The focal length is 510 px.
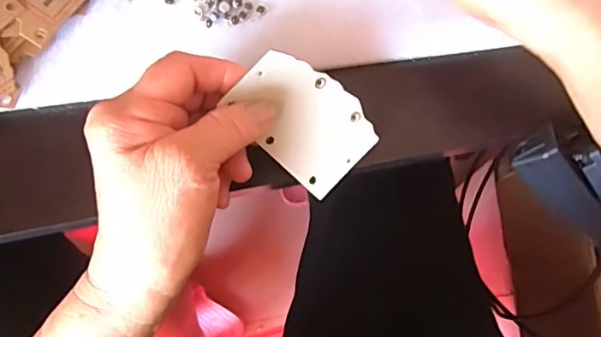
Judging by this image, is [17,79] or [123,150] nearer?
[123,150]

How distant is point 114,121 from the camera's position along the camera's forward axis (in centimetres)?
22.5

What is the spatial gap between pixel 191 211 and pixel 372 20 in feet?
0.580

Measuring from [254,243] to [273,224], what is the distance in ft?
0.177

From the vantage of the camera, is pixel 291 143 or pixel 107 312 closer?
pixel 107 312

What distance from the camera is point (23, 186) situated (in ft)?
0.995

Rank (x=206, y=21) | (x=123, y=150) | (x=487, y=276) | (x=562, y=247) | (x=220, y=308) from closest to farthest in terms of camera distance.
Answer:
(x=123, y=150), (x=206, y=21), (x=562, y=247), (x=487, y=276), (x=220, y=308)

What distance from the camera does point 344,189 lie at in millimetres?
497

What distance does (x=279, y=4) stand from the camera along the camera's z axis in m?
0.325

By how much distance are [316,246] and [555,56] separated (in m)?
0.307

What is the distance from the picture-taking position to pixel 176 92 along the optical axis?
0.802 ft

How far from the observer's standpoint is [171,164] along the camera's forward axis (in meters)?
0.224

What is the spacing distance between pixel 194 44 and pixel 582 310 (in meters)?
0.393

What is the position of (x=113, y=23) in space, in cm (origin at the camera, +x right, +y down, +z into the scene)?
(-11.8, -9.2, 32.1)

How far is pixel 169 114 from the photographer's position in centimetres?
24.1

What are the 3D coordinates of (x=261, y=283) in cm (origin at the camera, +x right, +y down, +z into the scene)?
(-7.9, 23.2, 102.4)

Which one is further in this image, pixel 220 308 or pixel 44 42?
pixel 220 308

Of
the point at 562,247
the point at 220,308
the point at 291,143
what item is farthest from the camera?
the point at 220,308

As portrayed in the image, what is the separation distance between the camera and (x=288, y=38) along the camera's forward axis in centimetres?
31.8

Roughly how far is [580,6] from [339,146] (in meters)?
0.138

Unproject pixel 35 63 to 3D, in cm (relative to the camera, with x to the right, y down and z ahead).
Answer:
(-16.2, -6.4, 31.0)

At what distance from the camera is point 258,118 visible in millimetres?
263

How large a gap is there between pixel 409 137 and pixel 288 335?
25.9 cm
